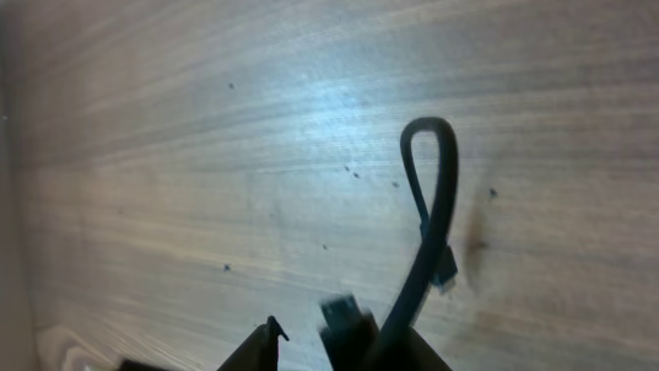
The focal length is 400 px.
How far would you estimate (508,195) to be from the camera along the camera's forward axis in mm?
251

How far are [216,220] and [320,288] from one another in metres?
0.142

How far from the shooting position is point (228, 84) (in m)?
0.389

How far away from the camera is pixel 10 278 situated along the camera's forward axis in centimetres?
74.6

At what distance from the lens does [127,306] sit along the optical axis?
0.550m

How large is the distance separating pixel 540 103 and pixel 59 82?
64.7 cm

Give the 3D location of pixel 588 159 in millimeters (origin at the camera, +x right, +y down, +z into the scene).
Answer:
(149, -15, 225)

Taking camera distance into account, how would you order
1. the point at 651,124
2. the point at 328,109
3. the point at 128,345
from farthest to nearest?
the point at 128,345, the point at 328,109, the point at 651,124

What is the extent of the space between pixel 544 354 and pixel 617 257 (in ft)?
0.253

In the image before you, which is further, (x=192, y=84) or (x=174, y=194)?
(x=174, y=194)

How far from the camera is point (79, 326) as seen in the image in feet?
2.145

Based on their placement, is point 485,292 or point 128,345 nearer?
point 485,292

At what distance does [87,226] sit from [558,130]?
0.620 m

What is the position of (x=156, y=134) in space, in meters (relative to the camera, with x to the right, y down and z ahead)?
(-0.201, -0.059, 0.467)

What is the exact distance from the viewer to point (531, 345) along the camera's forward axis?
0.251 m

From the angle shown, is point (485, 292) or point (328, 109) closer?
point (485, 292)

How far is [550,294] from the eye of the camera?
242 millimetres

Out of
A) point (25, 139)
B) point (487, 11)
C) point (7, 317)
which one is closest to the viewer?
point (487, 11)

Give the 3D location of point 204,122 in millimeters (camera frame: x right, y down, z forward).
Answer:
(-129, -65, 415)

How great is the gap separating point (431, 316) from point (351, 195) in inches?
4.31

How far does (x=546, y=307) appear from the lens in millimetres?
244

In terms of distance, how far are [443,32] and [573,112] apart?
9.6 cm

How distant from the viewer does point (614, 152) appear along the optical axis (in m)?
0.217
